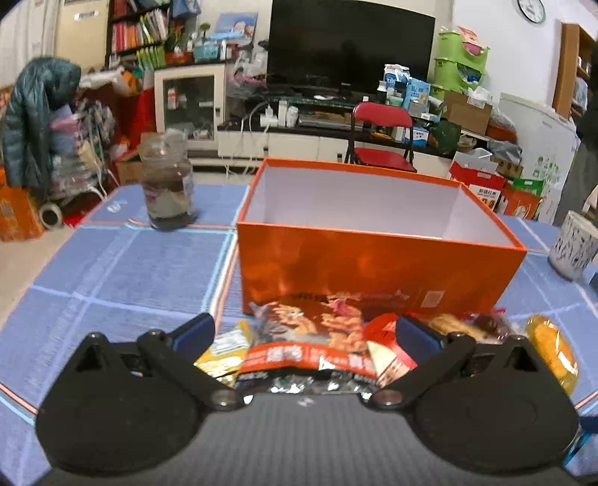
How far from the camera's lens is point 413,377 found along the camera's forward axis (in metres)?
0.068

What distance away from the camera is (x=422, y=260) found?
22.8cm

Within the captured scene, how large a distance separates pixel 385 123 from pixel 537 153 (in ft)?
3.960

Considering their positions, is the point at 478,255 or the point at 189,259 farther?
the point at 189,259

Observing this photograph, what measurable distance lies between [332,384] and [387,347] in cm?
6.8

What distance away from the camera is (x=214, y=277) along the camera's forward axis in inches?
12.21

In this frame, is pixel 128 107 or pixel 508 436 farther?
pixel 128 107

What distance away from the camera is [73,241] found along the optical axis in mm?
333

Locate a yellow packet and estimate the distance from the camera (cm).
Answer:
[224,355], 18.6 cm

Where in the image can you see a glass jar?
(168, 186)

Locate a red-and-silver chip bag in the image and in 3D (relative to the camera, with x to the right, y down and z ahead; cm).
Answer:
(310, 347), at (0.1, 5.8, 15.6)

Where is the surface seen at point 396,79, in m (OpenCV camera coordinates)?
(0.524, -0.996, 1.371)

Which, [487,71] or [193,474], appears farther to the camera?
[487,71]

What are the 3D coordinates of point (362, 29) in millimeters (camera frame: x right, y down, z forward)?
(333, -1342, 1296)

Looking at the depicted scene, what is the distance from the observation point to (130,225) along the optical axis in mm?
379

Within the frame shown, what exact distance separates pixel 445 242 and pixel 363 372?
0.440ft

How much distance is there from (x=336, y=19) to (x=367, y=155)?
972 mm

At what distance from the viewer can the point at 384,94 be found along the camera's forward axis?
142.4 cm

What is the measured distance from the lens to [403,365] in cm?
17.8

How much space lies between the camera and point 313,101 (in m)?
1.434
